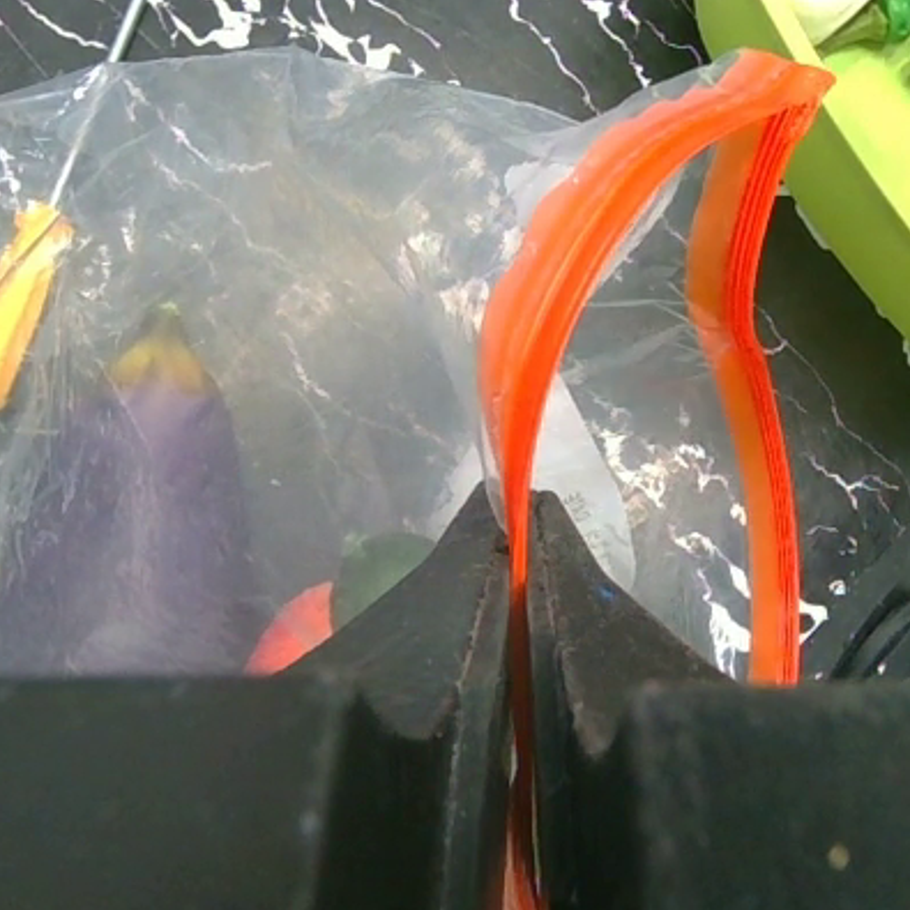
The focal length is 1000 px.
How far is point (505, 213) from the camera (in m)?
0.38
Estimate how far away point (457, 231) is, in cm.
37.3
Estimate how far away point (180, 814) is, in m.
0.03
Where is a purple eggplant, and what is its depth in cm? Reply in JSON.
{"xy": [125, 588], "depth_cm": 32.2}
